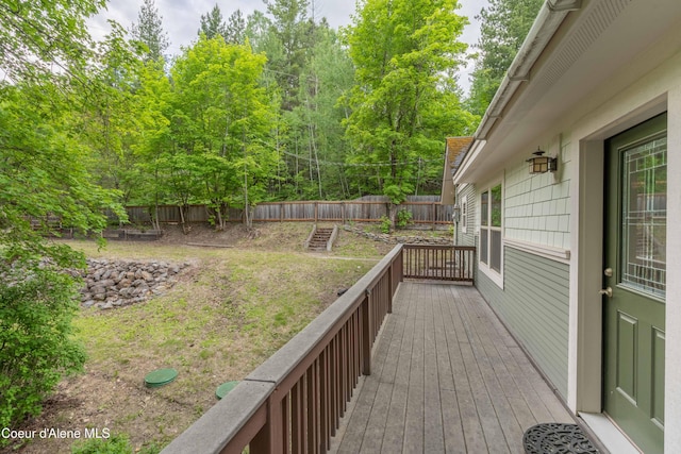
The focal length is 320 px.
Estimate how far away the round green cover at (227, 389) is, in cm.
468.0
